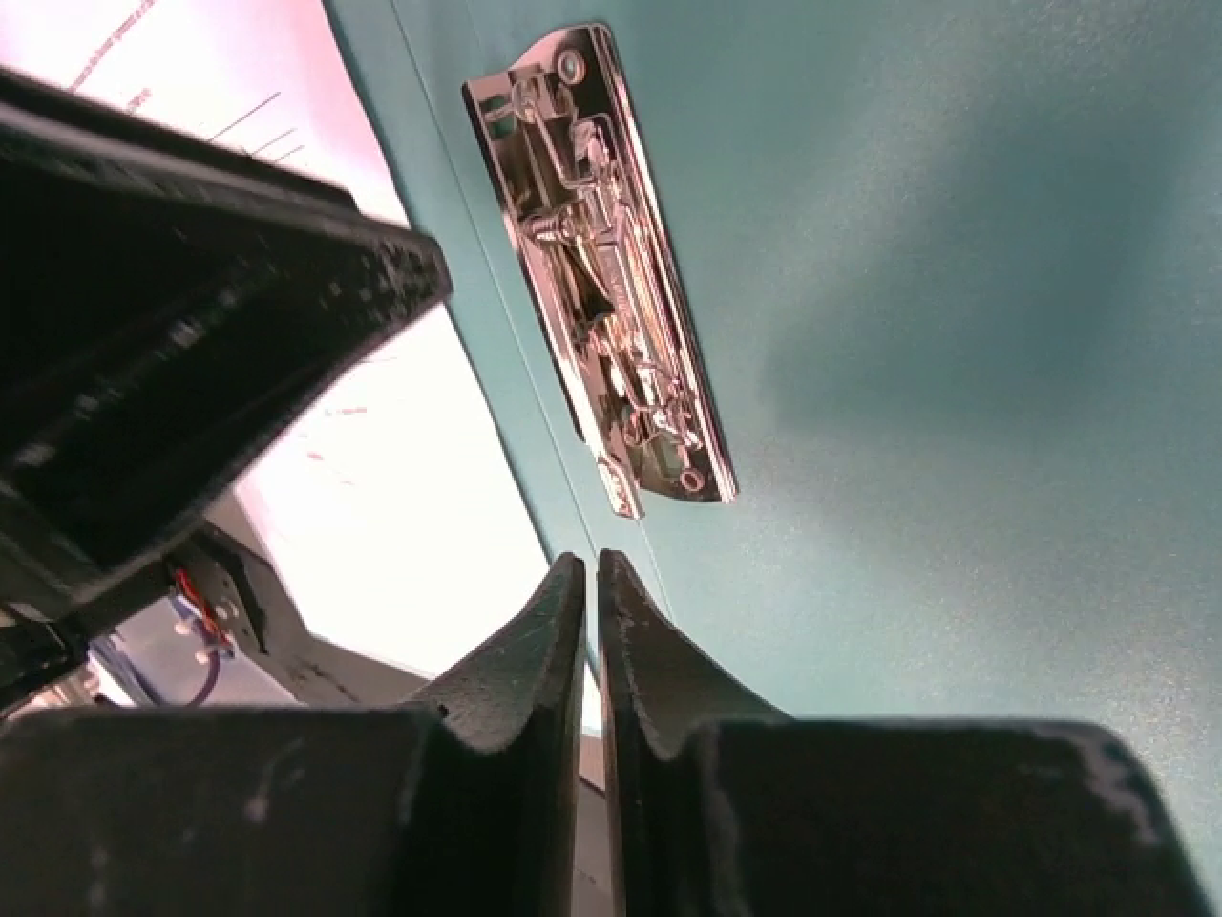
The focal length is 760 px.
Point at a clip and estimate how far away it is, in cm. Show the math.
Pixel: (602, 268)
Edges: (531, 44), (667, 496)
Apparent size = sqrt((667 - 531)^2 + (496 - 44)^2) = 472 px
True size ≈ 9.8 cm
Depth = focal length * true size / apparent size = 760 * 9.8 / 472 = 15.8 cm
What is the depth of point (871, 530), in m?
0.153
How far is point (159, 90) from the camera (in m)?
0.227
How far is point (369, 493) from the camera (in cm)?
27.5
